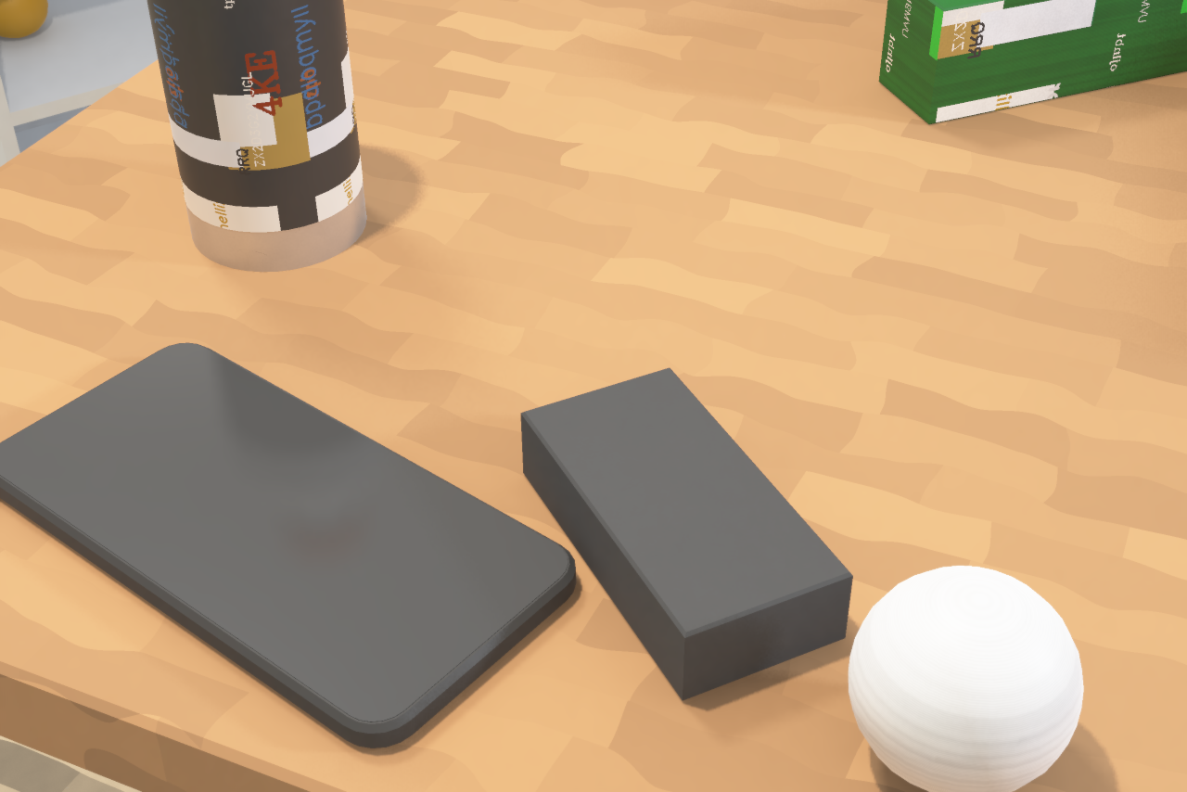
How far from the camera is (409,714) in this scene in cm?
36.1

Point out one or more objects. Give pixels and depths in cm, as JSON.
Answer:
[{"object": "box", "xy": [684, 531], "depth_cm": 38.5}, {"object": "phone", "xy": [287, 539], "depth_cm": 40.5}]

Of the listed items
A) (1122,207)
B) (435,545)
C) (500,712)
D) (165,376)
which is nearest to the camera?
(500,712)

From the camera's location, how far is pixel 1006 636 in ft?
1.062

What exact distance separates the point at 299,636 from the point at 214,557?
3.7 centimetres

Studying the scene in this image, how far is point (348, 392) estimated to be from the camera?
0.466 metres

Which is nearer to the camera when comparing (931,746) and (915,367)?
(931,746)

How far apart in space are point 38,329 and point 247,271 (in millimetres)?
67

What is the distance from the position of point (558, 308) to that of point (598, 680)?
154 millimetres

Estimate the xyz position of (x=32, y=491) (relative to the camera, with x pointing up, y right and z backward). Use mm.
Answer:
(-25, -147, -420)

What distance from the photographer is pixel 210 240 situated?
1.695 feet

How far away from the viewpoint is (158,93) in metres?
0.616

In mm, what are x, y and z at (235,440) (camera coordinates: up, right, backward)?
(-12, -97, -437)

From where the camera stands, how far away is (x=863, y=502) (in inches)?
16.81

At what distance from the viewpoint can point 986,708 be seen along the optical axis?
0.320 m

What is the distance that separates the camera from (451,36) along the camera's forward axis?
654mm

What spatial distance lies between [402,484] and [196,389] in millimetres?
75

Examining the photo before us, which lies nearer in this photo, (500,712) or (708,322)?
(500,712)
